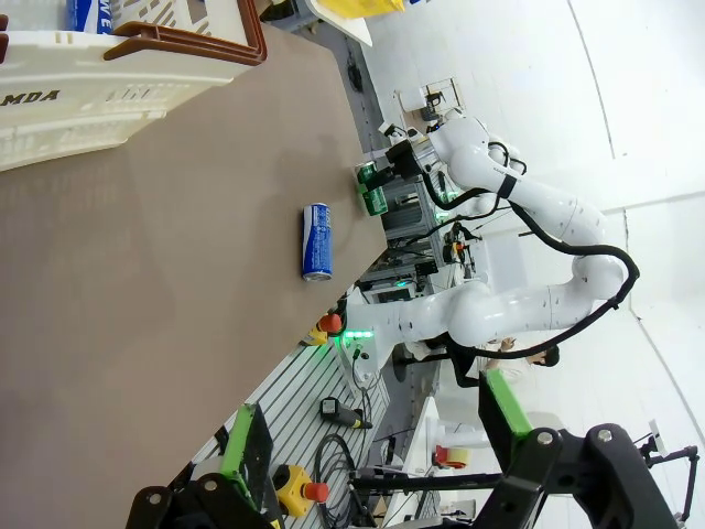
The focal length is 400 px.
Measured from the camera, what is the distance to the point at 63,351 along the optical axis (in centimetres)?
28.5

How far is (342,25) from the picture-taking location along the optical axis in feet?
3.694

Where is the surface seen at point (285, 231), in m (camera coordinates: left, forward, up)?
(0.115, 0.670, 0.067)

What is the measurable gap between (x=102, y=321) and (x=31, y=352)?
8.6 centimetres

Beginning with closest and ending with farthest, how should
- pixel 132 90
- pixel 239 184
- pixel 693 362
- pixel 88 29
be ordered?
pixel 132 90 < pixel 88 29 < pixel 239 184 < pixel 693 362

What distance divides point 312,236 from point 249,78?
11.90 inches

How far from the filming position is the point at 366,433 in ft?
3.539

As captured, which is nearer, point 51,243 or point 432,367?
point 51,243

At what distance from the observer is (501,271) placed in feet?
9.402

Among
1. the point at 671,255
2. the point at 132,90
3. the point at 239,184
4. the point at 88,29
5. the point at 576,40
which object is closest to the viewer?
the point at 132,90

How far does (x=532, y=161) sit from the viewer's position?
3.862m

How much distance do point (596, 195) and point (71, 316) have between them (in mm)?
4461

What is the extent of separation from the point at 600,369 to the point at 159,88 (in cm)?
398.2

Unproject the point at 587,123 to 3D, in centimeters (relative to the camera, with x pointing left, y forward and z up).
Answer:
(-238.8, 340.5, 150.8)

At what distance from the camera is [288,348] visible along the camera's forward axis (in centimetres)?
61.8

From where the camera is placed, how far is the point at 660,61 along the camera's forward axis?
8.937ft

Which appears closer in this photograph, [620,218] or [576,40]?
[576,40]

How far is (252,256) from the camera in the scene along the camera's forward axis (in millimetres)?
577

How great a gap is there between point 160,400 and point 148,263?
149 mm

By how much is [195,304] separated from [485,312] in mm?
662

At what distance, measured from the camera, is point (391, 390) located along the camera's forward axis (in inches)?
136.55

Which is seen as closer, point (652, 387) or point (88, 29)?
point (88, 29)

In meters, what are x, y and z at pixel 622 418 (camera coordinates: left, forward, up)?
(-2.147, 2.529, -1.168)
